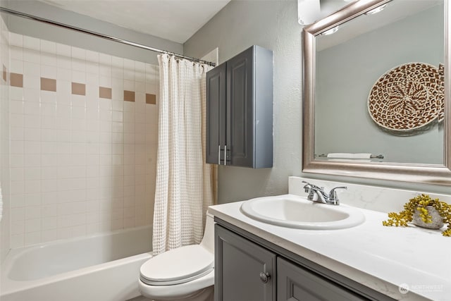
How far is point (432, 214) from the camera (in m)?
0.789
